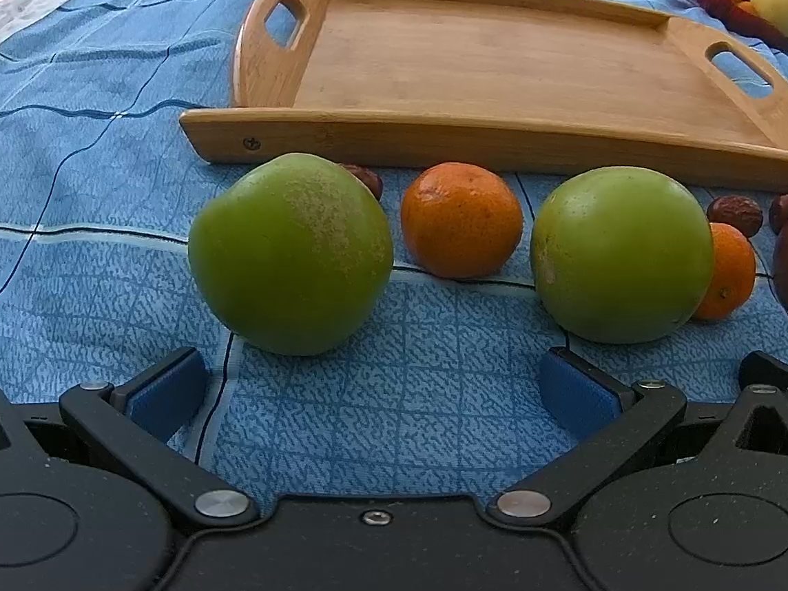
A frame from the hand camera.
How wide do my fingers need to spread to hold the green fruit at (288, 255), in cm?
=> Roughly 5.4 cm.
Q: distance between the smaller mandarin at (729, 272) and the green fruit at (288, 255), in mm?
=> Somewhere around 143 mm.
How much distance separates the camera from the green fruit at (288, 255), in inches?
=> 4.9 in, roughly.
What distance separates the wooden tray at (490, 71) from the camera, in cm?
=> 29.3 cm, roughly.
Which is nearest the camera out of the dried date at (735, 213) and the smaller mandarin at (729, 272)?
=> Closer: the smaller mandarin
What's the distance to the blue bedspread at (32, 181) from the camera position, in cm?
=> It's about 20.9 cm away.
